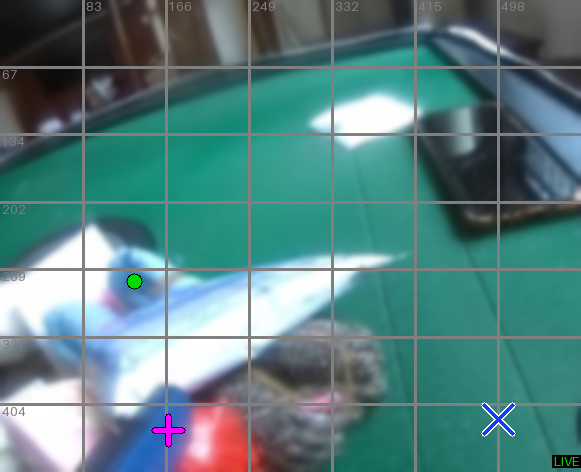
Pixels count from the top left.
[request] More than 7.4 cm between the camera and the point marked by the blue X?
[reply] yes
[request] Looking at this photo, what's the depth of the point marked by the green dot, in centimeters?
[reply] 20.5
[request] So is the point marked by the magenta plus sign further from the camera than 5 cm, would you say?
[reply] yes
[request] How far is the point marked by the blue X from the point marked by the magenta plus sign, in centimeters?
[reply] 11.7
